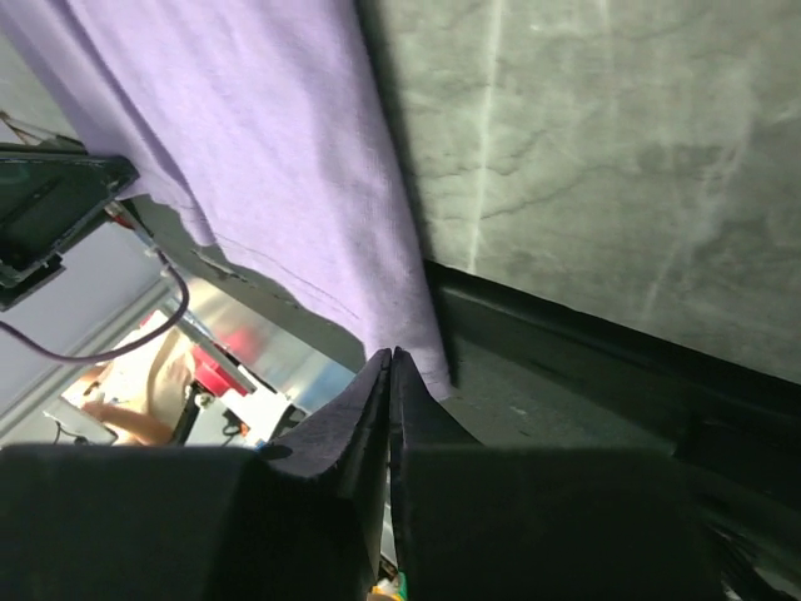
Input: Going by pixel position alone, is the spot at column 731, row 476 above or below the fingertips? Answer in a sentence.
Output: The spot at column 731, row 476 appears below the fingertips in the frame.
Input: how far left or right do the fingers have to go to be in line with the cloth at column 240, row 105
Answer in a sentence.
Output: Laterally, the cloth at column 240, row 105 lies away from the gripper tips by 39 millimetres left.
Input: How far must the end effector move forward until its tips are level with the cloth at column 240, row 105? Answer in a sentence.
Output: Ignoring sideways offset, the cloth at column 240, row 105 is ahead of the fingertips along the approach axis by 37 millimetres.
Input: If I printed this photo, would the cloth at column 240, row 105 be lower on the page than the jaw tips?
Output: No.
